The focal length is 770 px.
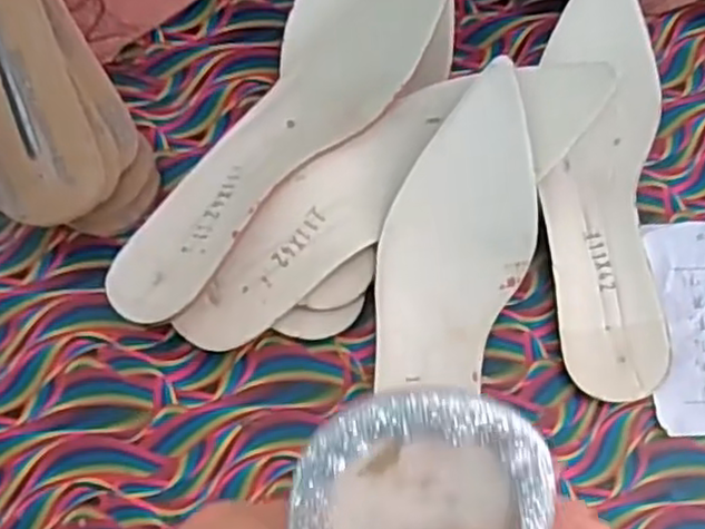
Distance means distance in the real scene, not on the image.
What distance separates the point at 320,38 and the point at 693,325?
280 millimetres

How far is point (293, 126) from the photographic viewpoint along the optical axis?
467 millimetres

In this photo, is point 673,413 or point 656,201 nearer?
point 673,413

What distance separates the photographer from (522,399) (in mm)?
407

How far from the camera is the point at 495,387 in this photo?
0.409 metres

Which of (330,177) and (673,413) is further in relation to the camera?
(330,177)

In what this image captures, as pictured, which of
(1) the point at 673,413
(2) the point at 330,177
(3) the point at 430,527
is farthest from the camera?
(2) the point at 330,177

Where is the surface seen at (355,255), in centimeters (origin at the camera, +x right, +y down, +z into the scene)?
(0.5, -0.3, 43.6)

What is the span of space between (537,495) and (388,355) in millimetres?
235

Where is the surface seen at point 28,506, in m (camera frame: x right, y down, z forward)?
(-0.160, 0.124, 0.406)

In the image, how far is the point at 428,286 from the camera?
1.379 feet

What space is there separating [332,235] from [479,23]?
19.7cm

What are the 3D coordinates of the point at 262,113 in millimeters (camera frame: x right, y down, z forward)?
(-47, -84, 477)

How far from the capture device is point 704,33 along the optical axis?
0.513 m

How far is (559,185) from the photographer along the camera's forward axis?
0.458 metres

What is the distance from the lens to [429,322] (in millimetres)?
413

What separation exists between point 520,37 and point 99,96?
259 mm

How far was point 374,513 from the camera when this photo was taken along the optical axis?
176 mm

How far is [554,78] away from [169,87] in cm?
24.2

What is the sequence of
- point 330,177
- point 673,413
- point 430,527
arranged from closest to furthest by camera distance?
point 430,527, point 673,413, point 330,177

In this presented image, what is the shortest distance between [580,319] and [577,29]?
0.609 feet

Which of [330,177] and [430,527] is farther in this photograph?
[330,177]

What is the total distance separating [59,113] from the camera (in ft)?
1.503
